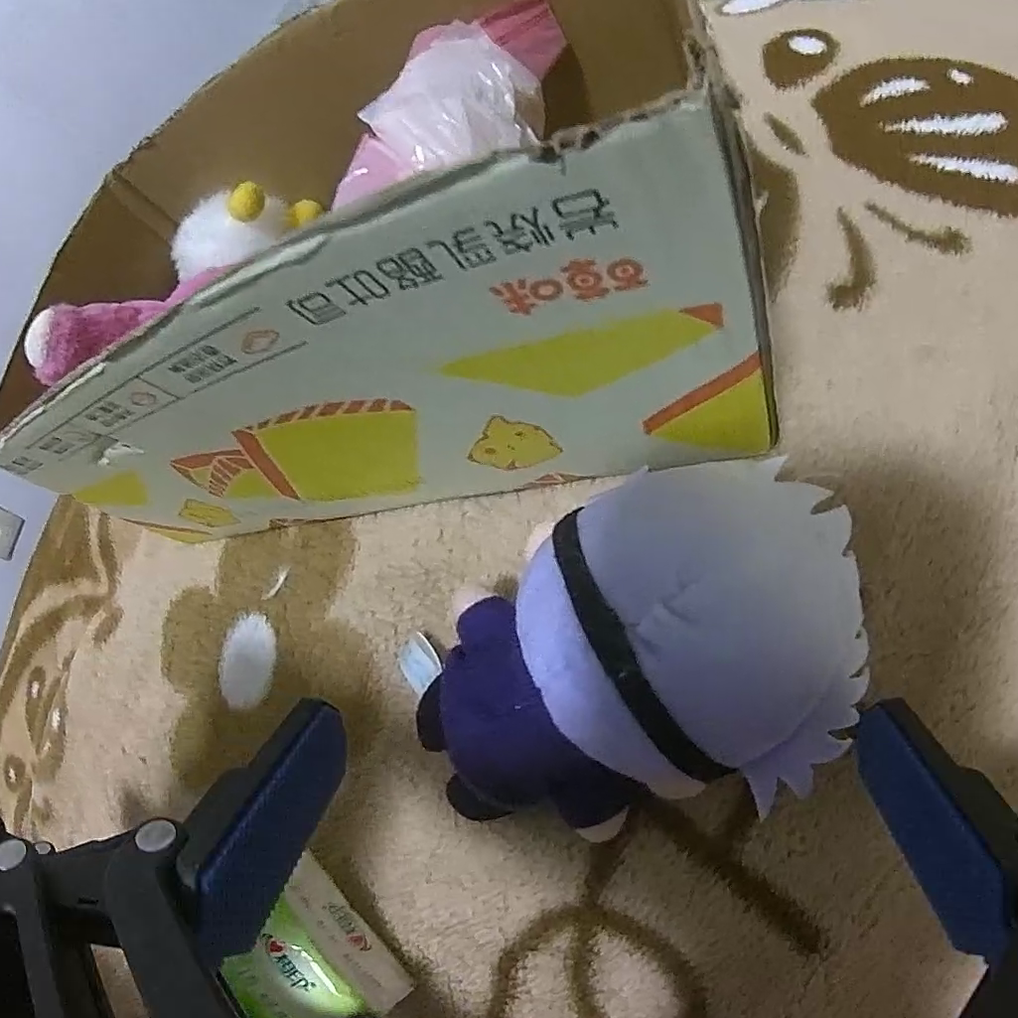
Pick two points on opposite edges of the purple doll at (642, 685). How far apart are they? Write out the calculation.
Real size ~ 6.3 cm
Edge pixels: (614, 489), (658, 794)
Size in the image = sqrt((658 - 614)**2 + (794 - 489)**2) = 308 px
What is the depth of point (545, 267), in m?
0.088
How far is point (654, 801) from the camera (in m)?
0.140
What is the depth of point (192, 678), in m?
0.195
